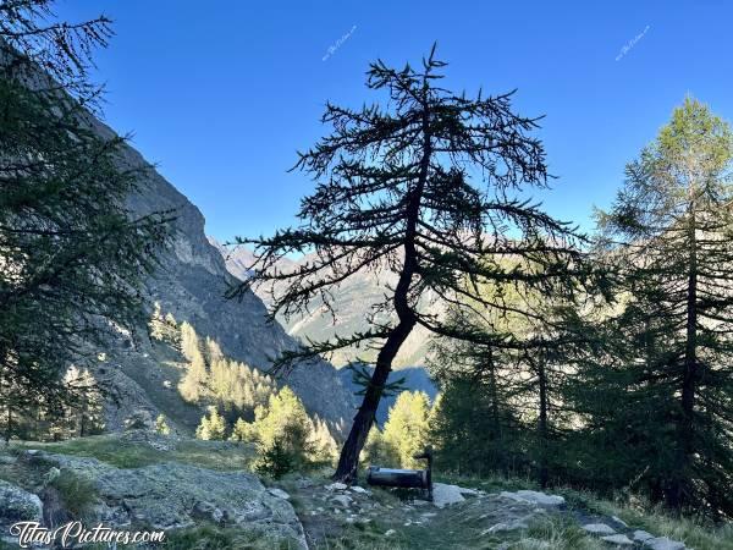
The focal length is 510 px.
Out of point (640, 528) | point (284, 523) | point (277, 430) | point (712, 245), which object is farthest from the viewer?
point (277, 430)

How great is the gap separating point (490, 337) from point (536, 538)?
3739mm

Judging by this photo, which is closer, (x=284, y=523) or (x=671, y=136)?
(x=284, y=523)

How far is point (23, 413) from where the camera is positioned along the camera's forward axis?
9.20 m

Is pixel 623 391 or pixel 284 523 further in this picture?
pixel 623 391

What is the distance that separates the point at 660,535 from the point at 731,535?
3.14m

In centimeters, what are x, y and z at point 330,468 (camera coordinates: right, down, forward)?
(-94, 503, 1312)

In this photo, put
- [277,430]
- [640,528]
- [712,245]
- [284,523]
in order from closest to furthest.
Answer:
[284,523] < [640,528] < [712,245] < [277,430]

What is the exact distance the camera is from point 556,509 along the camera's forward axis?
920cm

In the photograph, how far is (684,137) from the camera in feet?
49.7

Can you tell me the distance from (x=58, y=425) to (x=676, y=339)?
167ft

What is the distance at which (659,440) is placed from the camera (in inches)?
585

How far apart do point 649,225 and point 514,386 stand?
9066 millimetres

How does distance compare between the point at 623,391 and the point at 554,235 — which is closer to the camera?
the point at 554,235

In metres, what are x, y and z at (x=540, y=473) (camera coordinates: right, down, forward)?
(7.19, 8.20, 20.86)

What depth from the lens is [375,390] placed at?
984 centimetres

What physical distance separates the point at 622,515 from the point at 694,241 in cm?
848

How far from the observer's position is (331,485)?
980 cm

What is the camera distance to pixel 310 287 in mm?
10438

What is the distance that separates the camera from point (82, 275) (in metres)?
7.59

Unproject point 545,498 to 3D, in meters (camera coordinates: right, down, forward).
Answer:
(3.58, 4.46, 10.09)

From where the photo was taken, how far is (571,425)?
22078 mm

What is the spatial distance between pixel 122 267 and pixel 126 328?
1013 mm
